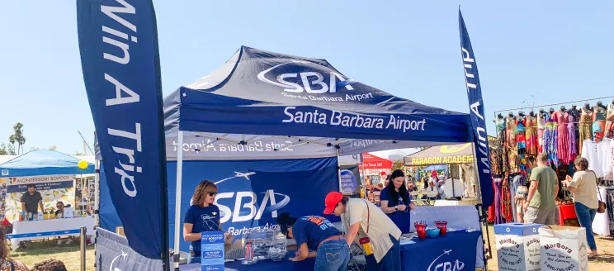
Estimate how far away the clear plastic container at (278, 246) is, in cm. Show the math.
Edge pixels: (276, 235), (276, 261)
True span ≈ 21.6 cm
Apparent span = 261 - 235 = 26 px
Focal length ≈ 430 px
Depth = focal length × true span / apparent span = 430 × 21.6 / 26 = 357.2 cm
